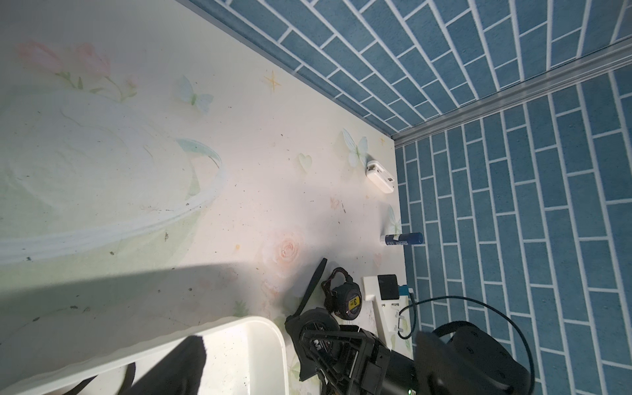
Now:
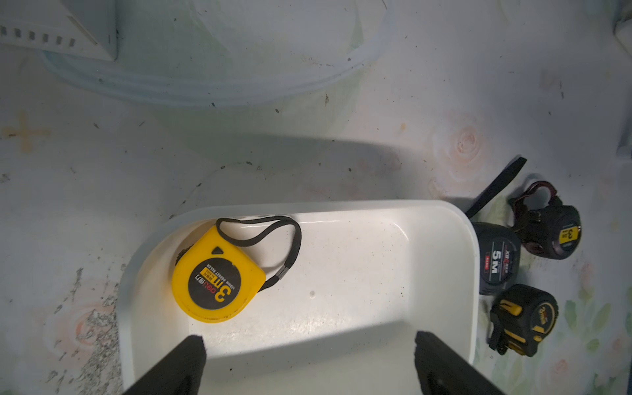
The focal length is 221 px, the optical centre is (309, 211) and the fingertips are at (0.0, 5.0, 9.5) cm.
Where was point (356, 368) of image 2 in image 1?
out of view
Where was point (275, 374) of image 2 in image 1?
out of view
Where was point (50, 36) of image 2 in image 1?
out of view
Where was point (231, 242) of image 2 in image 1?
out of view
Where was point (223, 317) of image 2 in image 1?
out of view
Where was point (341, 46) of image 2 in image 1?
[179, 195]
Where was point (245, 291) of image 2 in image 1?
out of view
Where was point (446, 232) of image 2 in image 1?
[266, 331]
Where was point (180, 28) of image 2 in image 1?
out of view
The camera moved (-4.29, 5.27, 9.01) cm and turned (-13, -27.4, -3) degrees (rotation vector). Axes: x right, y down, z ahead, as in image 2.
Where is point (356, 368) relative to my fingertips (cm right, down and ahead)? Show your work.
Match in image 1: out of view, so can't triangulate
Depth by eye ≈ 21.7 cm
Right of the camera ≈ 4.7 cm
Down from the camera ≈ 14.4 cm
From the fingertips = (right, down, depth) − fingertips = (4.7, 14.4, 21.7) − (0.0, 5.0, 9.5) = (4.7, 9.4, 12.2) cm
Between the fingers? no
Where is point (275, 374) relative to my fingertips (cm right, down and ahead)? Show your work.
Match in image 1: out of view, so can't triangulate
Depth by eye ≈ 20.0 cm
Right of the camera ≈ -3.0 cm
Down from the camera ≈ 13.7 cm
From the fingertips = (right, down, depth) − fingertips = (-3.0, 13.7, 20.0) − (0.0, 5.0, 9.5) = (-3.0, 8.7, 10.5) cm
Between the fingers? no
